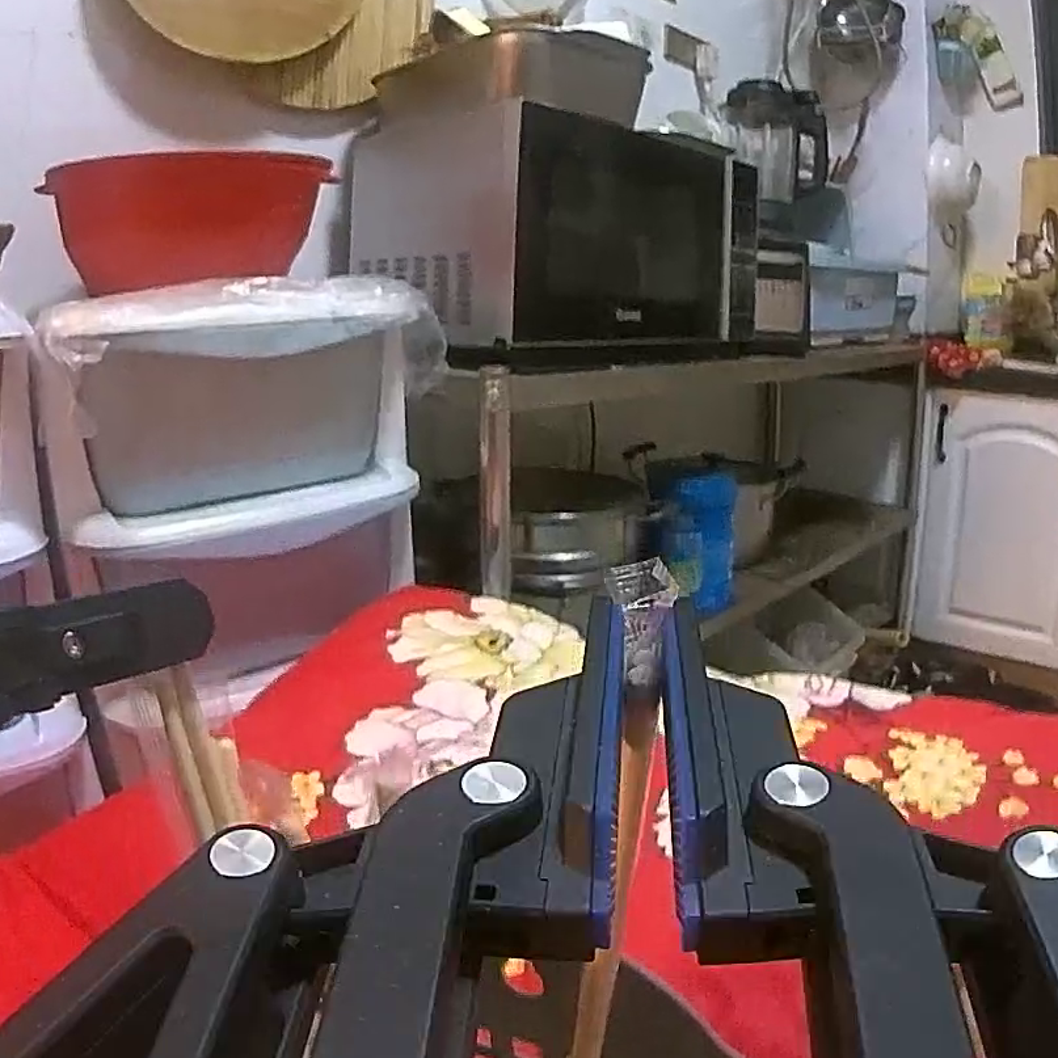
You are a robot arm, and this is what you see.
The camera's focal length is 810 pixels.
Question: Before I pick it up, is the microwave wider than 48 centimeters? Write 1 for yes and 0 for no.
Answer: 0

